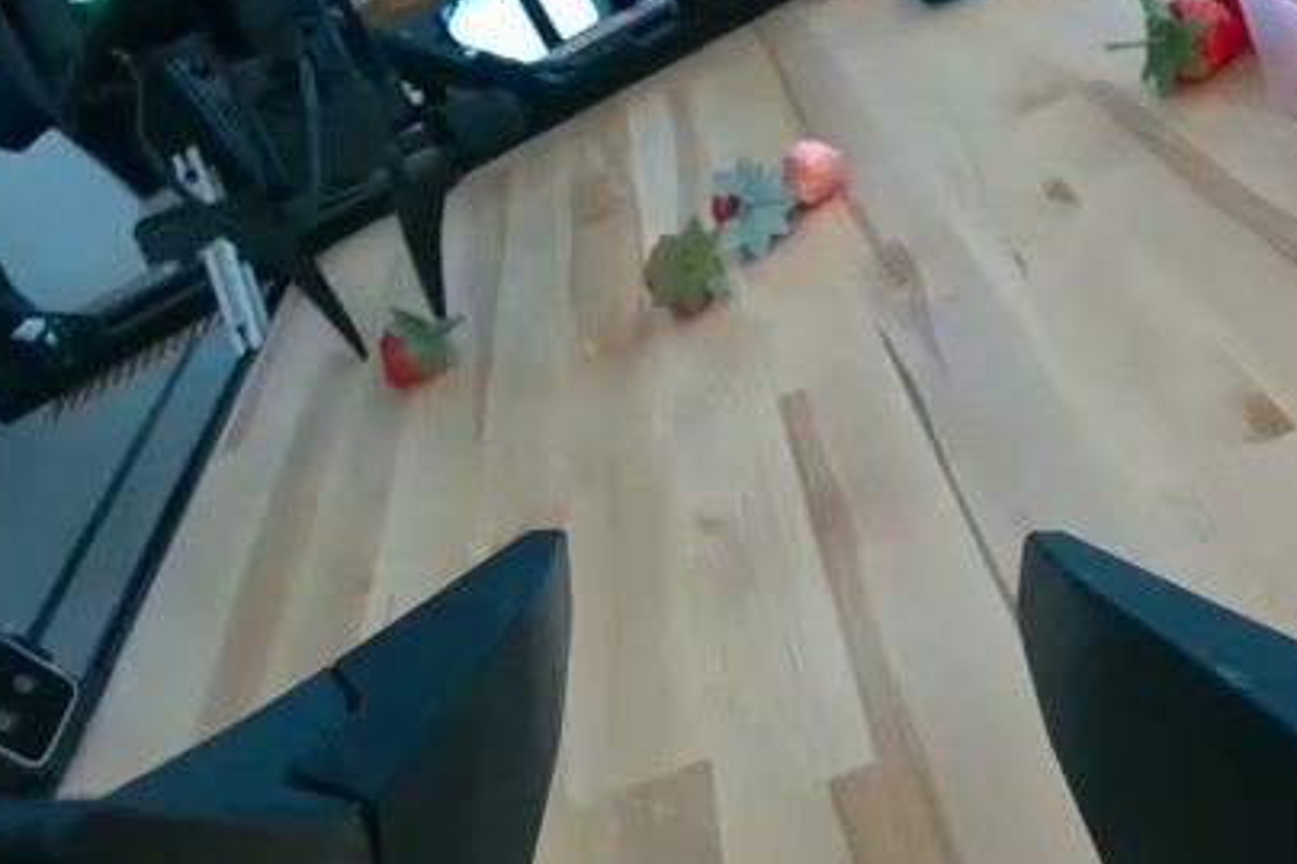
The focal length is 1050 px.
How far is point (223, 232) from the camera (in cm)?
45.8
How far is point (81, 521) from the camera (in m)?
2.757
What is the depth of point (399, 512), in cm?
44.2
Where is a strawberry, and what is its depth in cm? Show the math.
Position in the image: (1195, 36)
Edge pixels: (1145, 10), (1217, 69)
Size in the image = √((1217 - 1145)² + (69 - 10)²) = 93 px
True size ≈ 3.6 cm
Depth = focal length · true size / size in the image = 1050 · 3.6 / 93 = 40.6 cm
